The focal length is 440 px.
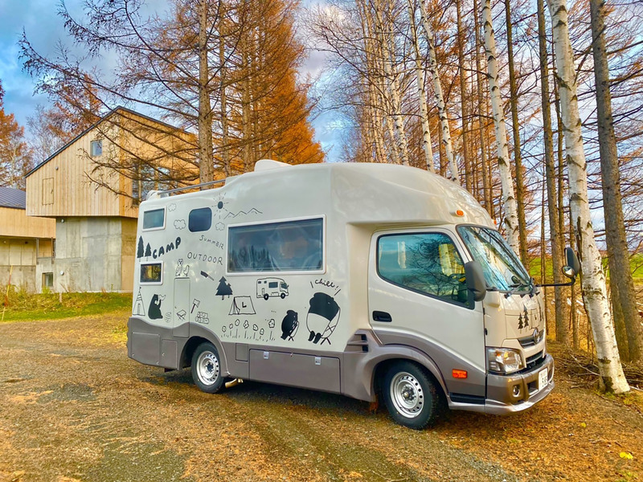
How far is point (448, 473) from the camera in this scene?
12.0ft

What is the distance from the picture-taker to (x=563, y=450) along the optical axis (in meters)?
4.06

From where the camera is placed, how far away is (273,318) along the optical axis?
5.51m

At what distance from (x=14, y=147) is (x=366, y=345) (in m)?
43.3

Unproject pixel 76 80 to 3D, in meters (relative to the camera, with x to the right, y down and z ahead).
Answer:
(-5.53, -3.62, 9.88)

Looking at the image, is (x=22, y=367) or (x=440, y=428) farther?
(x=22, y=367)

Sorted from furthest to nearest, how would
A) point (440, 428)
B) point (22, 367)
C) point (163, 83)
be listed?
point (163, 83) → point (22, 367) → point (440, 428)

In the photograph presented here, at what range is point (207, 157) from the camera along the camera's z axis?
35.9ft

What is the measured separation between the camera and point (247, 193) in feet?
19.7

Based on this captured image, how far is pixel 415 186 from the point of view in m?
4.86

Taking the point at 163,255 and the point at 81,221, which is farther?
the point at 81,221

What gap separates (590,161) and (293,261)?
9047mm

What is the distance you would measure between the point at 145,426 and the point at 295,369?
5.84 ft

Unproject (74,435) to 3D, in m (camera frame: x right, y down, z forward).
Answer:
(-2.61, 2.06, 4.62)

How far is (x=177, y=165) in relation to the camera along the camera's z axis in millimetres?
14195

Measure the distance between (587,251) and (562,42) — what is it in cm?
279

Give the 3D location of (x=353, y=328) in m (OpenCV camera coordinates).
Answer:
(0.36, 0.99, 4.90)

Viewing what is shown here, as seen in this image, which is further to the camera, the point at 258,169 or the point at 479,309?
the point at 258,169

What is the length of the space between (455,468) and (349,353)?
5.14ft

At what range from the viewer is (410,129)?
18.0 metres

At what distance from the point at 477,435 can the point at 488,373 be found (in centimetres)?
82

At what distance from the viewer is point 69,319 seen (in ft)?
54.3

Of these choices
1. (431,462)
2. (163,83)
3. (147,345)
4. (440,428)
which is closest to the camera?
(431,462)
